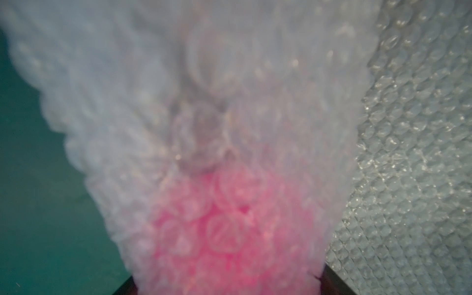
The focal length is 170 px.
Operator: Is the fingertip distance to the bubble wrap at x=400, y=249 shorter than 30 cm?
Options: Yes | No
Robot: Yes
